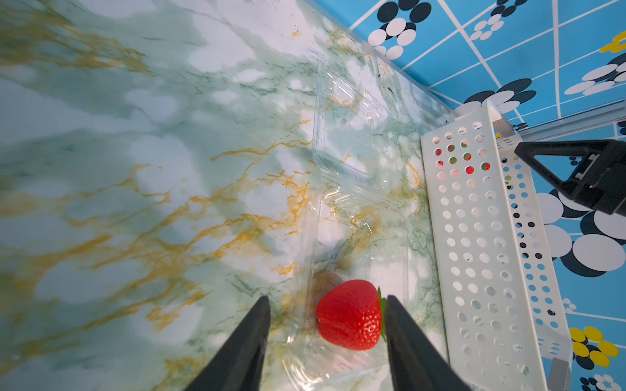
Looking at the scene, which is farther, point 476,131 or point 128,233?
point 476,131

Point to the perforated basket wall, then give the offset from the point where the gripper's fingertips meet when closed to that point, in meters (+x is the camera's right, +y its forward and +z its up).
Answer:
[474,236], offset (0.163, 0.142, -0.003)

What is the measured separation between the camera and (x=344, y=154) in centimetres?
19.7

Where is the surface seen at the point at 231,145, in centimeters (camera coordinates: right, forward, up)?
(-5.6, 13.3, 2.2)

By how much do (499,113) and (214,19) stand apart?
1.027 feet

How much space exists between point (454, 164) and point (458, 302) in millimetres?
146

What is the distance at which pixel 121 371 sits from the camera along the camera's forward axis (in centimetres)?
8.9

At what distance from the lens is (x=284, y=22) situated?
7.00 inches

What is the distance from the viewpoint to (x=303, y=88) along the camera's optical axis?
179 mm

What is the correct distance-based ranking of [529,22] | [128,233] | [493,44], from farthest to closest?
[493,44], [529,22], [128,233]

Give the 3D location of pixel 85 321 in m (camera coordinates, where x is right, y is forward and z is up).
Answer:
(-0.092, 0.085, -0.050)

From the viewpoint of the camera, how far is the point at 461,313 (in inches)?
9.47

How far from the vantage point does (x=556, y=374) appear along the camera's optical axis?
0.806 ft

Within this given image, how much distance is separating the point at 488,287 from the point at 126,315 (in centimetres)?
28.7

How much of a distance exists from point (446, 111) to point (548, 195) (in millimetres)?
457

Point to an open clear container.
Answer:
(359,233)

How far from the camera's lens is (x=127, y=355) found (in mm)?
91

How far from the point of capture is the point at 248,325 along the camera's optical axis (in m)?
0.075

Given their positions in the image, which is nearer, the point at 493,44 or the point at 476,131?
the point at 476,131
